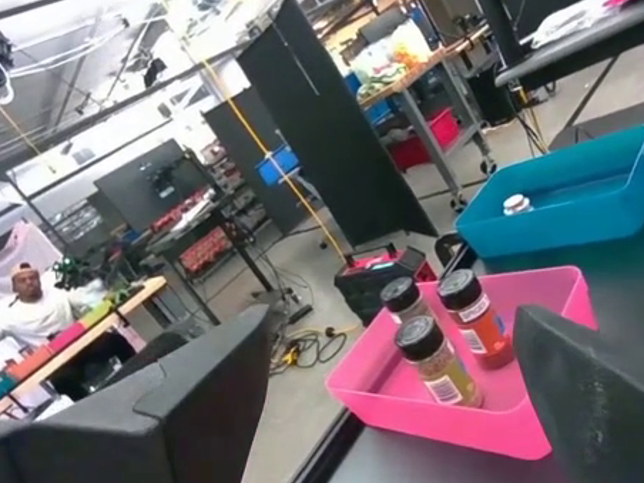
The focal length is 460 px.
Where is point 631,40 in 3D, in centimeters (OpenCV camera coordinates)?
(61.8, -40.1, 87.3)

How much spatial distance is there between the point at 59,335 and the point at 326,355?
1466mm

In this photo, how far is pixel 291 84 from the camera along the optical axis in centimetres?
317.9

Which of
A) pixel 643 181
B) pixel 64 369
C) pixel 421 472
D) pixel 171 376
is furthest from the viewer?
pixel 64 369

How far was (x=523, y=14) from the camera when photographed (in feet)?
3.62

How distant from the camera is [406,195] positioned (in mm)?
3060

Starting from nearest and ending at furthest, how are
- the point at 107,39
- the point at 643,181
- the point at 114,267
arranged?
1. the point at 643,181
2. the point at 114,267
3. the point at 107,39

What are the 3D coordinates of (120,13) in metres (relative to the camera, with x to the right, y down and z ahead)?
(-1.952, -2.218, 4.599)

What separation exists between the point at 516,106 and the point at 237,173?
3.99 m

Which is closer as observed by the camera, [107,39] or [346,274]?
[346,274]

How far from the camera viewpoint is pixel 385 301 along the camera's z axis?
0.54 meters

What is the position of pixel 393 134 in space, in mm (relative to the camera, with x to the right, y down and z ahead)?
(552, -813, 3487)

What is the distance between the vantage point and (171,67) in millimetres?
5185

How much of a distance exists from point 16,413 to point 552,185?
2.59 m

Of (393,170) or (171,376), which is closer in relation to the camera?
(171,376)

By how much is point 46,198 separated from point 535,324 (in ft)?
16.64

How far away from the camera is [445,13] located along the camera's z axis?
495.6 cm

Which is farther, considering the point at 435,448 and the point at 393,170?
the point at 393,170

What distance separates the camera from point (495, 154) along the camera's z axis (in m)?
3.56

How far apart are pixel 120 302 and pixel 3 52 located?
2535mm

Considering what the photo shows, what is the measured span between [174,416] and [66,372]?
3.06m

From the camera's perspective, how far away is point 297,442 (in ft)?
6.78

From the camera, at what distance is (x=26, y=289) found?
8.987 ft
